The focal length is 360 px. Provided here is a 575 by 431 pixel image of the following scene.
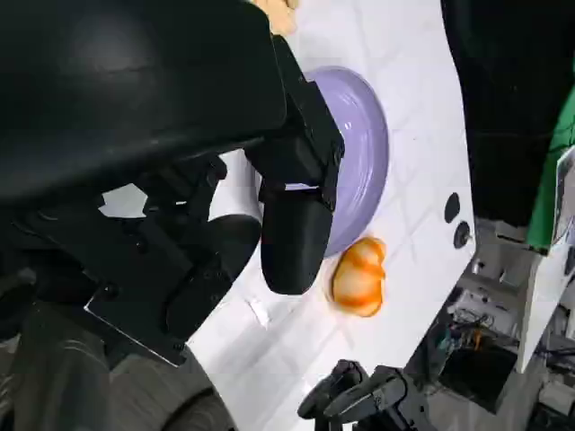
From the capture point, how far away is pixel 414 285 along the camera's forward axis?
620mm

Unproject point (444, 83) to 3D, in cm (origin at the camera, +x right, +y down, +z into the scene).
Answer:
(23.3, -20.5, 53.8)

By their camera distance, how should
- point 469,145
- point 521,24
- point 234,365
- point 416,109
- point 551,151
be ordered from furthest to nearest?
point 469,145, point 551,151, point 521,24, point 416,109, point 234,365

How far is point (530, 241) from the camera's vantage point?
3.116ft

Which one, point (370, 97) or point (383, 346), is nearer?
point (370, 97)

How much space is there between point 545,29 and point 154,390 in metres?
1.225

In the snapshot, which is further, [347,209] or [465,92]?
[465,92]

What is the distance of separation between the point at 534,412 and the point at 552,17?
306.1cm

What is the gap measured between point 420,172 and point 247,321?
0.353 metres

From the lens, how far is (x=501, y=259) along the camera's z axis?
2.368 meters

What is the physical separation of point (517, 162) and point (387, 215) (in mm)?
553

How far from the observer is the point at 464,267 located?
0.766 m

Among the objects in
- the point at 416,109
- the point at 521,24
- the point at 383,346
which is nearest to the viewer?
the point at 416,109

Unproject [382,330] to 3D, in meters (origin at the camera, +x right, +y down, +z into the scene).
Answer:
(0.146, 0.186, 0.572)

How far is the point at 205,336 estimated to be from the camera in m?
0.331

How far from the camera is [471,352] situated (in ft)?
6.560

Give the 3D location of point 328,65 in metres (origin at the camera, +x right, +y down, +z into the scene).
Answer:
(0.038, -0.158, 0.367)

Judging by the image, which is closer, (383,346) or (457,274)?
(383,346)

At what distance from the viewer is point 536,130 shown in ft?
2.563

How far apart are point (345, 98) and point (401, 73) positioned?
0.421 ft

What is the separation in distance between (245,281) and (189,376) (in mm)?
820

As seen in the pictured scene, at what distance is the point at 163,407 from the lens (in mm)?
983

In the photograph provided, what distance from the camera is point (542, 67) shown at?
70.5 centimetres
